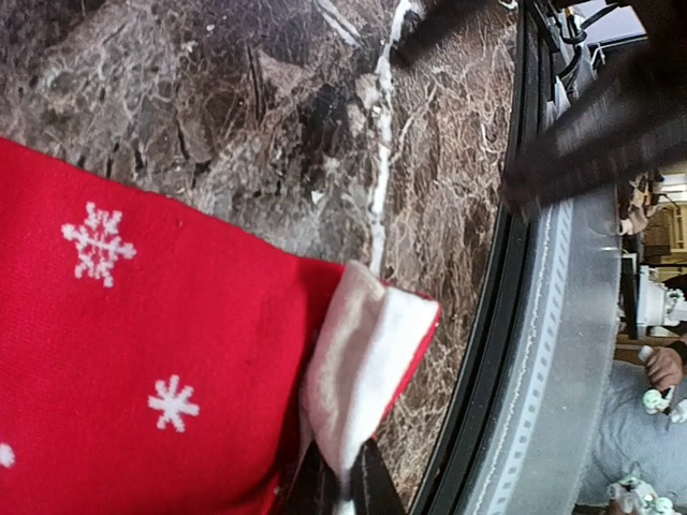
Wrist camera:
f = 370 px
end effector tip to the red fabric at (210, 308) distance ... 5cm
